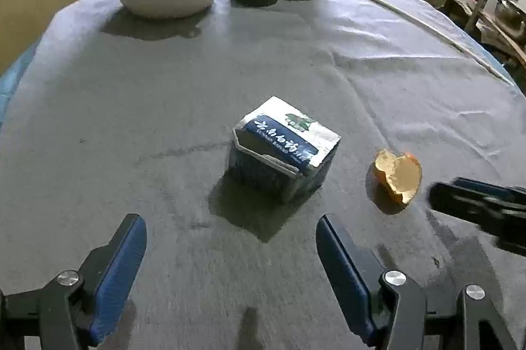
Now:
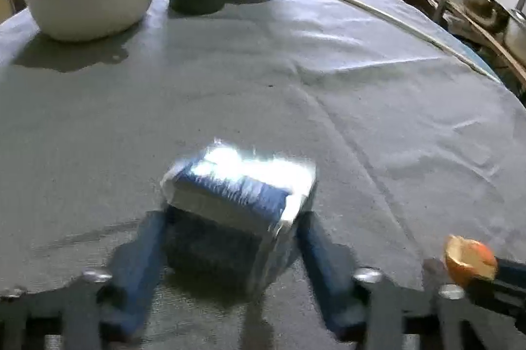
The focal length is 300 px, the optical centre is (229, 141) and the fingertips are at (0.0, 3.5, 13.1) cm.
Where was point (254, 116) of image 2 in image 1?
[298, 85]
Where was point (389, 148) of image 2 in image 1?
[401, 120]
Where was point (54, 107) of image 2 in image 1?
[141, 65]
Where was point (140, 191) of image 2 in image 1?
[210, 130]
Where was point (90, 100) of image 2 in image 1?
[170, 63]
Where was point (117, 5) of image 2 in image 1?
out of view
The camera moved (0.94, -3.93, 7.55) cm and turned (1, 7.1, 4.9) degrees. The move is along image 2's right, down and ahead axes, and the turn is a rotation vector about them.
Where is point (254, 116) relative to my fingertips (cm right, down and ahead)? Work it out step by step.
Match in image 1: (298, 85)
Lens distortion: too large to triangulate
Depth by eye: about 24.0 cm
Right of the camera = (x - centre x) * depth / focal length = (254 - 229) * 24.0 / 300 = 2.0 cm
Down from the camera = (y - centre y) * depth / focal length = (116 - 141) * 24.0 / 300 = -2.0 cm
From the fingertips = (right, down, depth) - fingertips = (2.0, -2.0, 24.0) - (0.0, 3.5, 13.1) = (2.0, -5.5, 10.9) cm
If I closed now, would that point be between the fingertips? no
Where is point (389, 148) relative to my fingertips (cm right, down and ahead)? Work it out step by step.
Match in image 1: (401, 120)
Lens distortion: too large to triangulate
Depth by eye: about 23.4 cm
Right of the camera: about 14.0 cm
Down from the camera: about 0.6 cm
From the fingertips = (right, down, depth) - fingertips = (14.0, 0.6, 23.4) - (0.0, 3.5, 13.1) = (14.0, -2.9, 10.3) cm
If I closed now, would that point be between the fingertips? no
